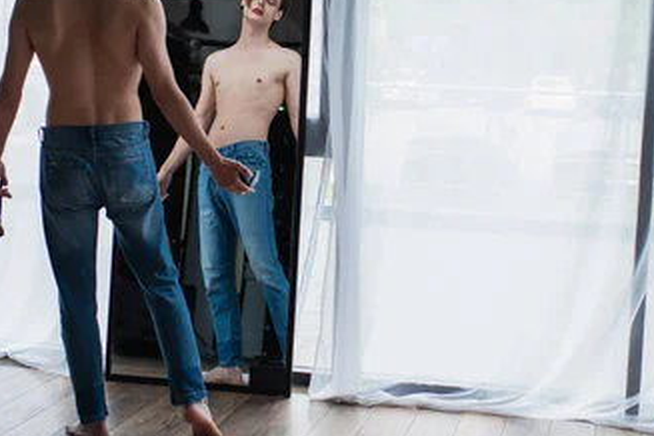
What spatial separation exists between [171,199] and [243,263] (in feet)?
1.08

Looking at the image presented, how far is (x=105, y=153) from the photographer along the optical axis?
3.16 metres

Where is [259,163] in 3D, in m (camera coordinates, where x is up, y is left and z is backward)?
(0.18, 0.22, -3.76)

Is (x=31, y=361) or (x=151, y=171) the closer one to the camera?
(x=151, y=171)

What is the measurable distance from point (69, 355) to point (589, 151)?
5.50 feet

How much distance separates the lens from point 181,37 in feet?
12.6

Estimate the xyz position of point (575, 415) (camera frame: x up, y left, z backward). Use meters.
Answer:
(-0.62, -0.79, -3.63)

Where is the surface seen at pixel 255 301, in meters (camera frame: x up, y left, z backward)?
(-0.27, 0.24, -3.82)

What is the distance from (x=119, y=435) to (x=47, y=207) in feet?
2.38

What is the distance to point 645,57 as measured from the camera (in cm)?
348

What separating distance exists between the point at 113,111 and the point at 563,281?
149cm

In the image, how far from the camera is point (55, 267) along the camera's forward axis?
3266 millimetres

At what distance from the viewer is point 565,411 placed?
364 cm

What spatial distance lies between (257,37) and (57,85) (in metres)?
0.81

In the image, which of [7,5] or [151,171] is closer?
[151,171]

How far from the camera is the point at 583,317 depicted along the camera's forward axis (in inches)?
143

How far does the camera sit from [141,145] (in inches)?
127

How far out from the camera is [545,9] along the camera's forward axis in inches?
140

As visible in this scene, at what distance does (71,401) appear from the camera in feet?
12.4

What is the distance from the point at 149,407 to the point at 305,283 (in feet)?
2.08
